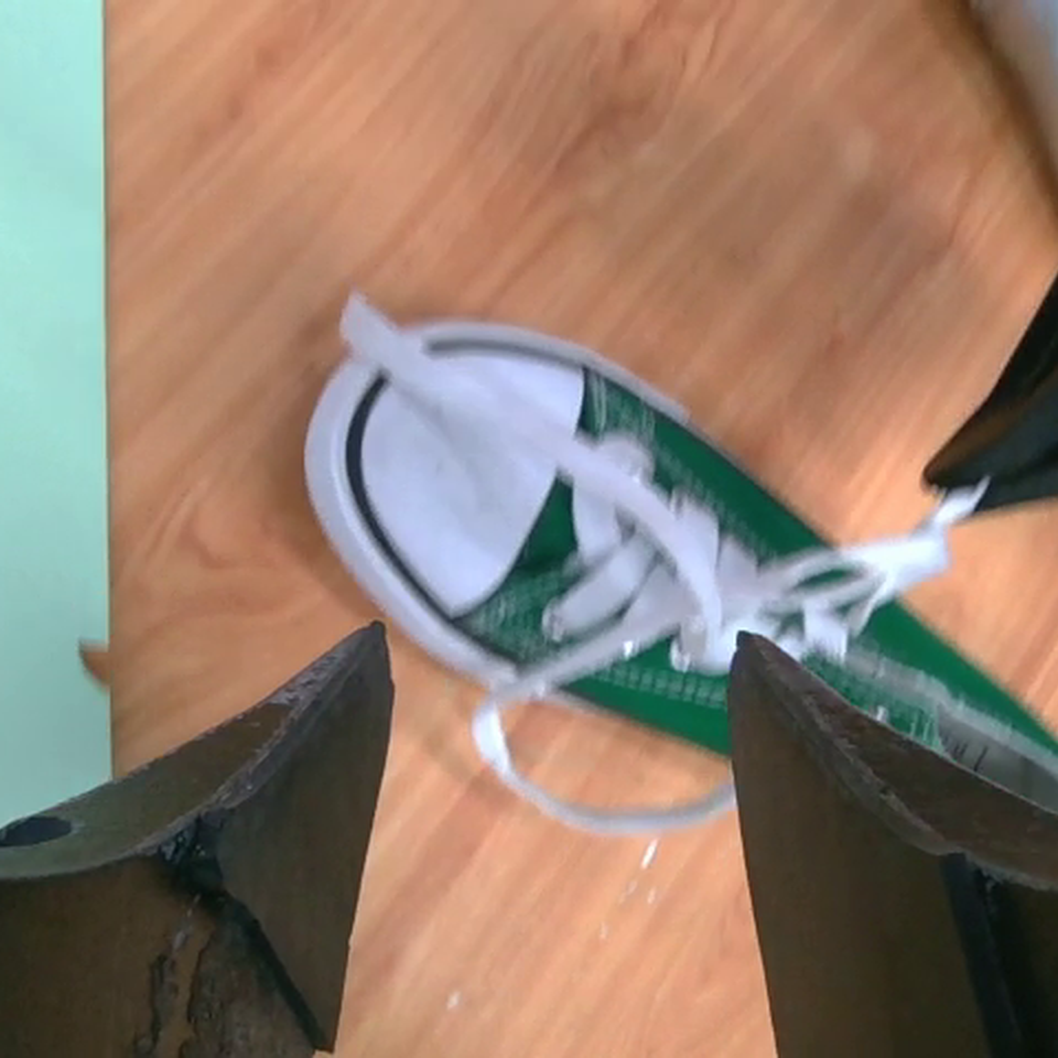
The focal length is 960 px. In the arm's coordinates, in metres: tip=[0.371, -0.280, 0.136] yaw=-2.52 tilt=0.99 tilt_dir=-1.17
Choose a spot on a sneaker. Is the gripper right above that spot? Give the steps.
Sneaker: pixel (554, 534)
Going straight down, the gripper lands at: (443, 631)
Offset right in the image: about 0.025 m
Offset up in the image: about 0.024 m
Image right, in the arm's axes = (cos(yaw), sin(yaw)) = (cos(-2.52), sin(-2.52)) = (-0.813, -0.582)
Image up, in the arm's axes = (-sin(yaw), cos(yaw)) = (0.582, -0.813)
Move = offset right * image right + offset up * image up = 0.025 * (-0.813, -0.582) + 0.024 * (0.582, -0.813) = (-0.006, -0.034) m
Target = tip + move = (0.371, -0.280) + (-0.006, -0.034) = (0.365, -0.314) m
Distance to move = sqrt((-0.006)^2 + (-0.034)^2) = 0.035 m
Lined up (within 0.02 m)? 0.035 >= 0.02, so no
